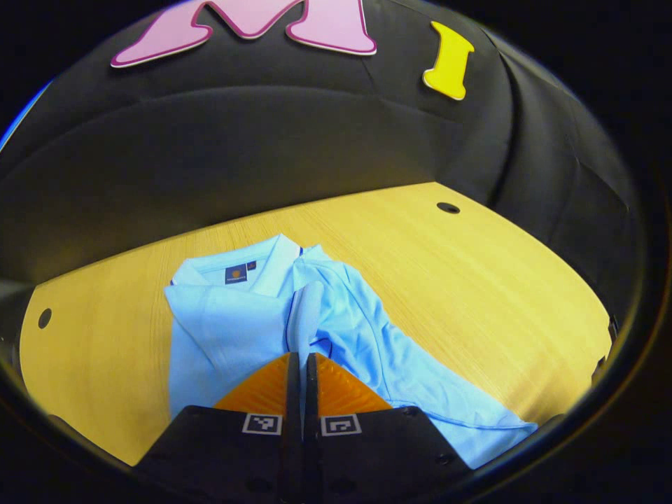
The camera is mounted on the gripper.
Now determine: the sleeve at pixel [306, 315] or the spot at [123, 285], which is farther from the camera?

spot at [123, 285]

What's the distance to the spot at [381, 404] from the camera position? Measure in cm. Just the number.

7.9

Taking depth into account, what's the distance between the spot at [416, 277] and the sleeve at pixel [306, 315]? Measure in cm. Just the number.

14.8

